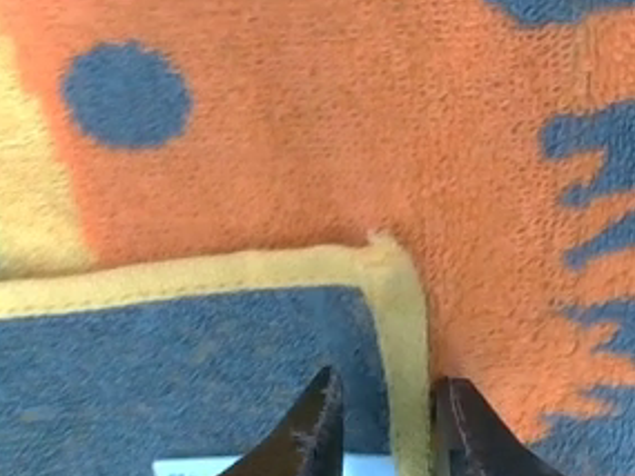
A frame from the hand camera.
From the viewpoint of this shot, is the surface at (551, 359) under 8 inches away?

yes

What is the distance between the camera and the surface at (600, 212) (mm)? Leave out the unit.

142

